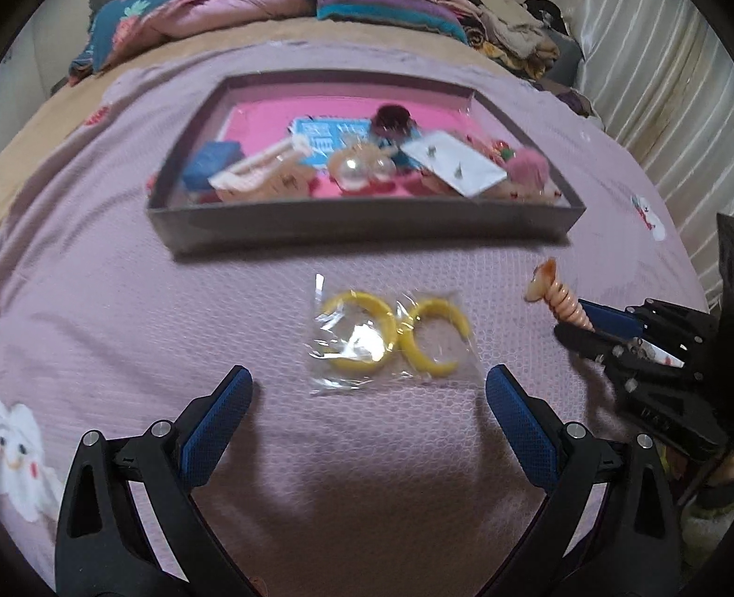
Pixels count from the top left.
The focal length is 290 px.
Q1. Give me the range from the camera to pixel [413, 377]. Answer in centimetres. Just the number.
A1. 13.2

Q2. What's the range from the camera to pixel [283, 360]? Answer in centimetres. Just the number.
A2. 12.8

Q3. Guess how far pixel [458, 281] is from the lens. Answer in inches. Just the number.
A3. 6.4

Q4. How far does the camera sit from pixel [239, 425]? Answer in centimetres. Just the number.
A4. 11.0

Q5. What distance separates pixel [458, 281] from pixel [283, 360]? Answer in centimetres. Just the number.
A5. 10.6

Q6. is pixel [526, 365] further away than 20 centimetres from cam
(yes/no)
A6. no

